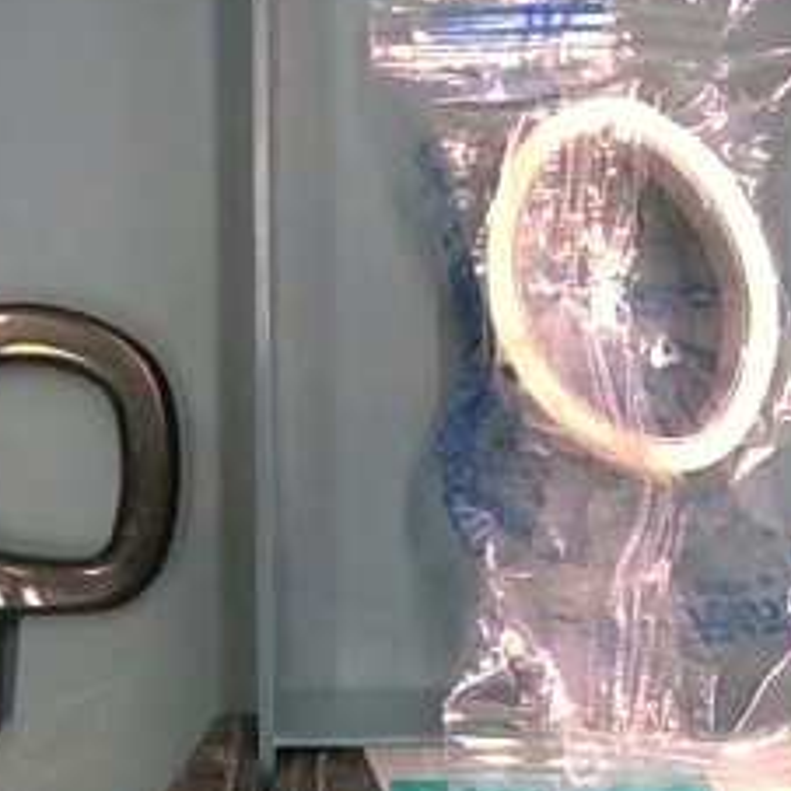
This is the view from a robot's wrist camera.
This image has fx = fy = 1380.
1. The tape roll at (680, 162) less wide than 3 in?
yes
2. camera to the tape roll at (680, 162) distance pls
137 mm.
